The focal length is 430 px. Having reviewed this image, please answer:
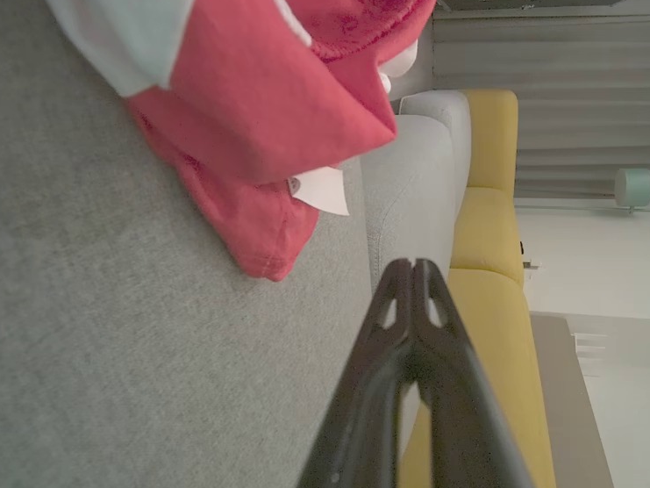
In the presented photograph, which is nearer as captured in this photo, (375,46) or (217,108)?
(217,108)

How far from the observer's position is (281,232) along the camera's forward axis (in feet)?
0.585

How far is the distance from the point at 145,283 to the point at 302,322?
11.9 centimetres

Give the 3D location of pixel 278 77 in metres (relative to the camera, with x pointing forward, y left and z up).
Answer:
(0.100, 0.010, 0.038)

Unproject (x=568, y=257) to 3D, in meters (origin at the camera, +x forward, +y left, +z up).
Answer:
(2.369, -1.464, -0.085)

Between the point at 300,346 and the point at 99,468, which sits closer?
the point at 99,468

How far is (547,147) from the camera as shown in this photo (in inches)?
129.49

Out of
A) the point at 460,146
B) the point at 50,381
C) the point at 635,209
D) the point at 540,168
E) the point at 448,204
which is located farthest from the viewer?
the point at 540,168

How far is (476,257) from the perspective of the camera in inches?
69.11

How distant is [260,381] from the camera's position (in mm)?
216

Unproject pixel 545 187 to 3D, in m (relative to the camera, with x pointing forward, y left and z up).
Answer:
(3.429, -1.894, 0.493)

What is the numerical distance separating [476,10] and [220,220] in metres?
3.371

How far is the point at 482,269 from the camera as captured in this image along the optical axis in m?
1.705

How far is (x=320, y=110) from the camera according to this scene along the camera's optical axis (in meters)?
0.112

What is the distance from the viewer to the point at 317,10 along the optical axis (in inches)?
5.64

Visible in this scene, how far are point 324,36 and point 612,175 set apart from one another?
391.8cm

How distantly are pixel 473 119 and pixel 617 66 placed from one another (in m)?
1.409

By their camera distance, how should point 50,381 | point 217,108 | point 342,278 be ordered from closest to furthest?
point 217,108 < point 50,381 < point 342,278

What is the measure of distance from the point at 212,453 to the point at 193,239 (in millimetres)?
88

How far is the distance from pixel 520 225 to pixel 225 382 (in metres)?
3.120

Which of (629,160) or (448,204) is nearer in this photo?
(448,204)

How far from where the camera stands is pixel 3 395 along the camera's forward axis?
0.376 feet

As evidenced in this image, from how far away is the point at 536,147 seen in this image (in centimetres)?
332.0
